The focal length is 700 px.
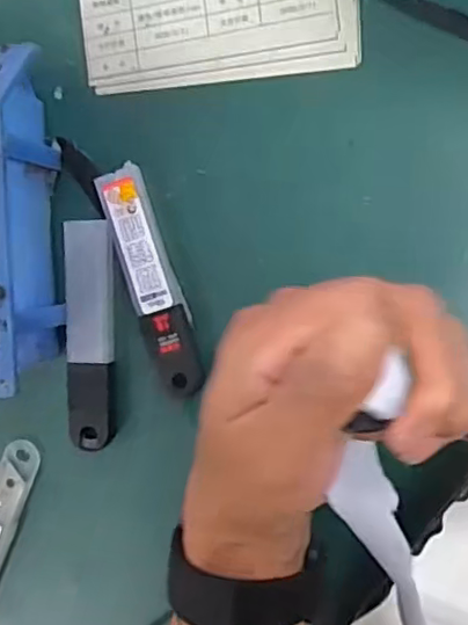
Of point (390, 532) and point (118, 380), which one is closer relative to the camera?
point (390, 532)

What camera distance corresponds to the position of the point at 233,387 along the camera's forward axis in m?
0.213

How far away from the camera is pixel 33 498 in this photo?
0.418 metres

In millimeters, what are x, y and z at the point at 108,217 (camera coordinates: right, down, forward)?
(-69, -53, 379)

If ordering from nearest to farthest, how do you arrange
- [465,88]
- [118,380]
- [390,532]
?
[390,532] → [465,88] → [118,380]

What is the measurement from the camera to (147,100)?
384 millimetres

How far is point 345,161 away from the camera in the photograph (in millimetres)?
369

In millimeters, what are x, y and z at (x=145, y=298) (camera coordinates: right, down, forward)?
(-49, -8, 380)

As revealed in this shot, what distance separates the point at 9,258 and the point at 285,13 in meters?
0.194

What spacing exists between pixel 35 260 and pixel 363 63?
0.202m

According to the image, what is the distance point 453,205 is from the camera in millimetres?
365

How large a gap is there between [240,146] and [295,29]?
0.068m

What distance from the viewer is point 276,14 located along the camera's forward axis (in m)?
0.369

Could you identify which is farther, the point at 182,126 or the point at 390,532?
the point at 182,126

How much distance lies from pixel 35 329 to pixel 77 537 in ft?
0.522

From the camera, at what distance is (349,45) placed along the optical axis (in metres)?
0.362

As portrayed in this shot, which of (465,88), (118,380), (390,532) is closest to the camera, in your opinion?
(390,532)

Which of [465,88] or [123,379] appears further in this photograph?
[123,379]

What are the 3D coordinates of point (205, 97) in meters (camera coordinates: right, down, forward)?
(-0.016, -0.118, 0.378)

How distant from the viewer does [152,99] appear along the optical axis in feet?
1.258

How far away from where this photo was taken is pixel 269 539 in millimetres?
249

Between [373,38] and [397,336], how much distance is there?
226 mm

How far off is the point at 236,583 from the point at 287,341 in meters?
0.105
